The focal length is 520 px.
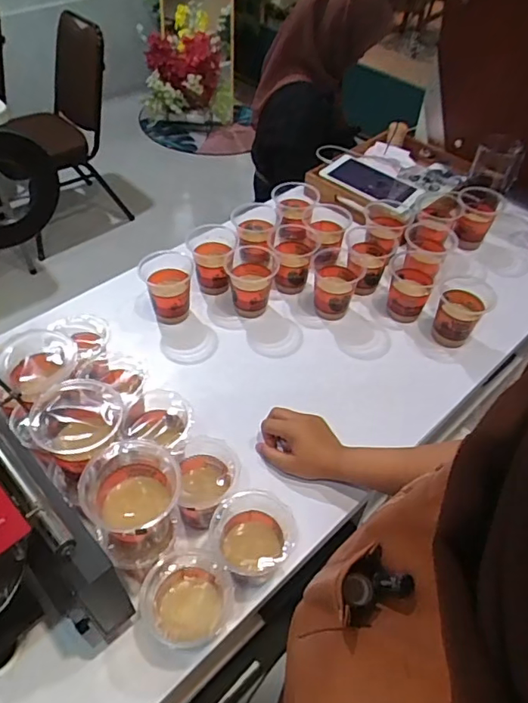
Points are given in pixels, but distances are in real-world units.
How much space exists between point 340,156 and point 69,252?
4.753ft

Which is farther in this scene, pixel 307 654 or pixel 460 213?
pixel 460 213

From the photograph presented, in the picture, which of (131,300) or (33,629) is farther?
(131,300)

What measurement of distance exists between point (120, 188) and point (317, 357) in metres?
1.878

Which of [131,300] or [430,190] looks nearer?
[131,300]

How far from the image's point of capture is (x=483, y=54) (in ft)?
3.509

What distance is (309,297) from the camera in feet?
3.074

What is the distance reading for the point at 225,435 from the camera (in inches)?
29.42

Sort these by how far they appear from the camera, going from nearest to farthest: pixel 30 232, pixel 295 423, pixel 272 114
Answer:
pixel 30 232 < pixel 295 423 < pixel 272 114

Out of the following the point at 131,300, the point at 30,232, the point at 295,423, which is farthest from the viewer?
the point at 131,300

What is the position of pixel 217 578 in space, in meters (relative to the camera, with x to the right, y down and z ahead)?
(-0.048, 0.233, 0.533)

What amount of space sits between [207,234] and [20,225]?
0.687m

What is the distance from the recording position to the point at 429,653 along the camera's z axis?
262 millimetres

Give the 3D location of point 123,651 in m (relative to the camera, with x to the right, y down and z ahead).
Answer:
(-0.154, 0.329, 0.569)

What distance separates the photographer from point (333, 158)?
3.786 feet

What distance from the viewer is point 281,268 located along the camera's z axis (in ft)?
2.916

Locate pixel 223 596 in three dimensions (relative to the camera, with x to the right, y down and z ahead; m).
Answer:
(-0.041, 0.249, 0.527)

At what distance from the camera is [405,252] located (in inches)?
35.58

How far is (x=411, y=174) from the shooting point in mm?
1161

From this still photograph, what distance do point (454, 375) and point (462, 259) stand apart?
29.9 cm

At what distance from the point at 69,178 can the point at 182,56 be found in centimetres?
87.8

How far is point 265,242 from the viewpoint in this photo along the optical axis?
0.916m

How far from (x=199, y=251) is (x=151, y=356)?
21.4 centimetres
